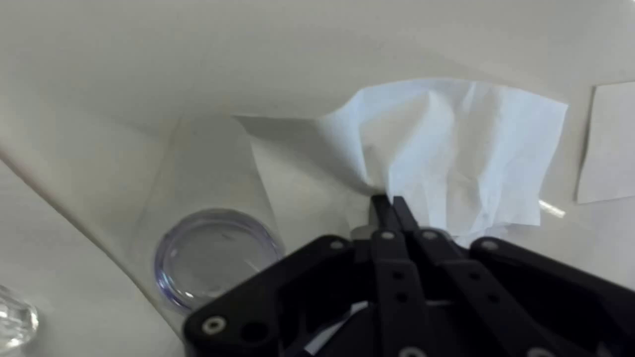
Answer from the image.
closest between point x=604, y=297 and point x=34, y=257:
point x=604, y=297
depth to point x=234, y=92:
19.7 cm
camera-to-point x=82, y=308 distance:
23.1 cm
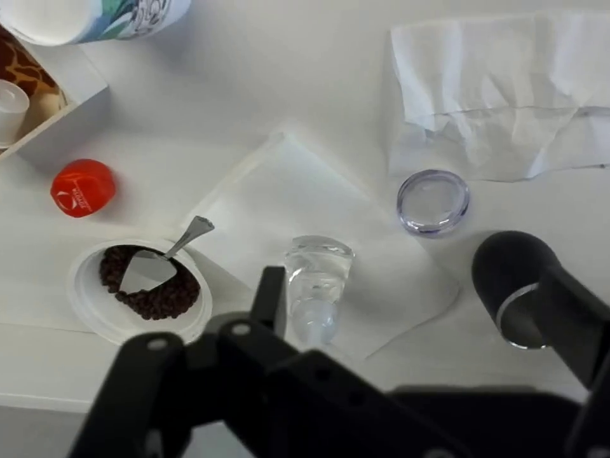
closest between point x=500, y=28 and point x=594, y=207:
point x=500, y=28
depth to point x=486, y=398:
9.3 cm
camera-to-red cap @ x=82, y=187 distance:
45.6 cm
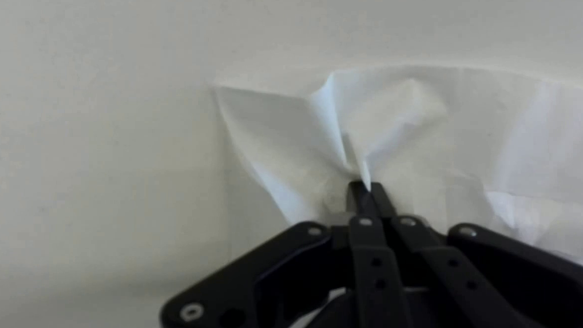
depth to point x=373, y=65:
15.5 cm
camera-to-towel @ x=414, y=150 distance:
16.5 cm
